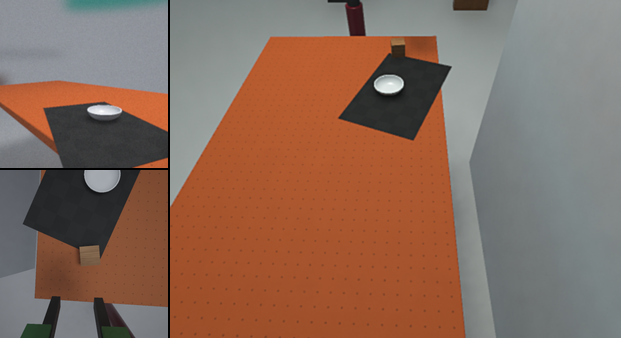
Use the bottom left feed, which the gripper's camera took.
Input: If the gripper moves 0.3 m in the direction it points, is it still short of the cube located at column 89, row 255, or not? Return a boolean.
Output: false
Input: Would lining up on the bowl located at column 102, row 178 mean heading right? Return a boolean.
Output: true
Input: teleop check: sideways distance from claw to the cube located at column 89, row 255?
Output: right by 3.2 cm
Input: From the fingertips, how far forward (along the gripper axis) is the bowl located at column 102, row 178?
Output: approximately 33.0 cm
